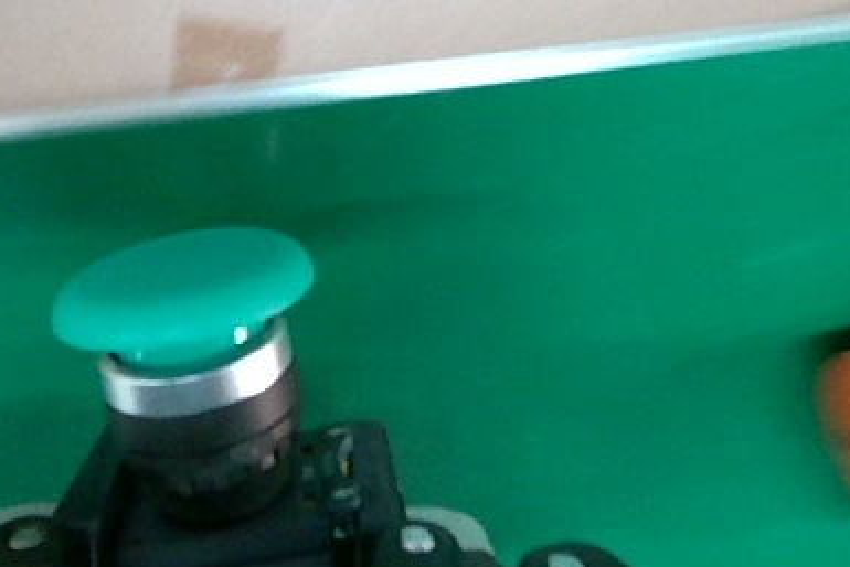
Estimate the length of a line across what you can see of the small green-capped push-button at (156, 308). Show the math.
True size ≈ 3.9 cm
Opposite edges: (54, 329), (311, 278)
Size in pixels = √((311 - 54)² + (329 - 278)²) = 262 px
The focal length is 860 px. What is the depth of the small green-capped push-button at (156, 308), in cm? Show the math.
Distance = focal length · true size / size in pixels = 860 · 3.9 / 262 = 12.8 cm
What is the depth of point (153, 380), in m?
0.118
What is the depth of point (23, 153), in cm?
16.8
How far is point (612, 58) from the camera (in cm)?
16.9
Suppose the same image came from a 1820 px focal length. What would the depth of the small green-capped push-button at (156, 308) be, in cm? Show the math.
Distance = focal length · true size / size in pixels = 1820 · 3.9 / 262 = 27.1 cm
